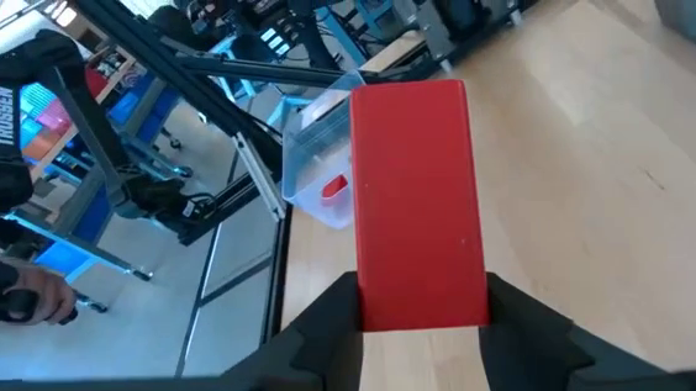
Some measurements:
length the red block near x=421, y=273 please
~2.2 inches

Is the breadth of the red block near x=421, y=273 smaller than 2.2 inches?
yes

